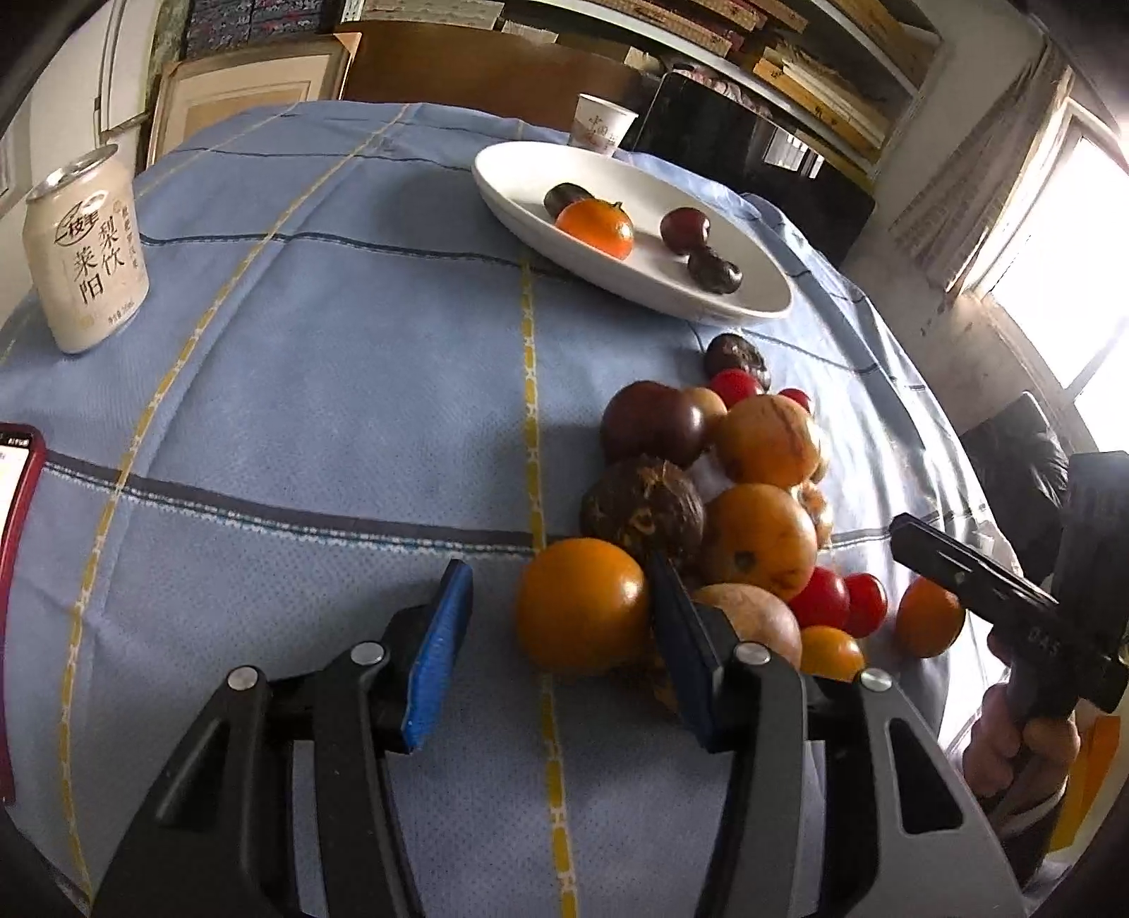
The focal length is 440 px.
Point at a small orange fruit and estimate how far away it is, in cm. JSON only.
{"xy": [582, 597], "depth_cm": 9.8}
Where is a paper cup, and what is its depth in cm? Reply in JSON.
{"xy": [601, 122], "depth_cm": 37.0}
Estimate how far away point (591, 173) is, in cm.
33.5
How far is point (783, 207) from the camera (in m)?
1.149
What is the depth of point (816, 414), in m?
0.258
